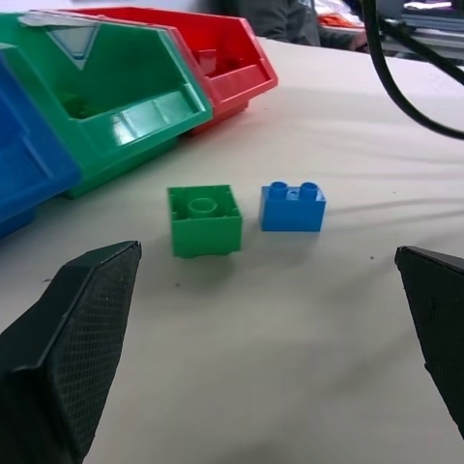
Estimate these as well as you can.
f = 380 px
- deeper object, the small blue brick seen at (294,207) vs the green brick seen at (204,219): the small blue brick
